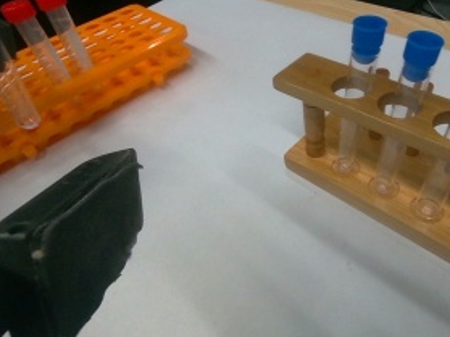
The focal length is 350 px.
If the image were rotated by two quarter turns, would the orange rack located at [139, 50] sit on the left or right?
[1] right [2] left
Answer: [1] right
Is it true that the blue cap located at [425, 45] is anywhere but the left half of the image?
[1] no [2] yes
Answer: [2] yes
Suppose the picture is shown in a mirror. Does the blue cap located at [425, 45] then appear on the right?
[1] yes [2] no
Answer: [2] no
